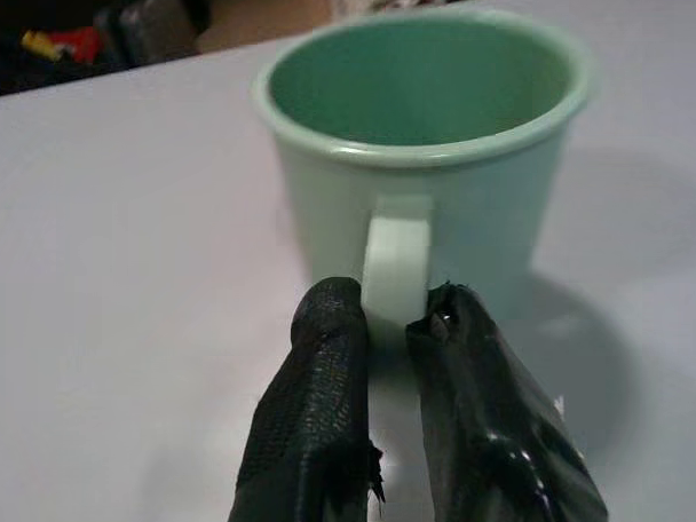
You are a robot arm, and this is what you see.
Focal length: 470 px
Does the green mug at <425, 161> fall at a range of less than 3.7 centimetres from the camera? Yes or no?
No.
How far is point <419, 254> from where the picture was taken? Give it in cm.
8.4 centimetres.
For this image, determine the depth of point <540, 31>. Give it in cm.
12.7 centimetres.
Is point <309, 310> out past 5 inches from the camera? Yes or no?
No.
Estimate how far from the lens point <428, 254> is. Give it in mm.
87 millimetres.
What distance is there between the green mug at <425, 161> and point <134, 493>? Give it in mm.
129 millimetres.
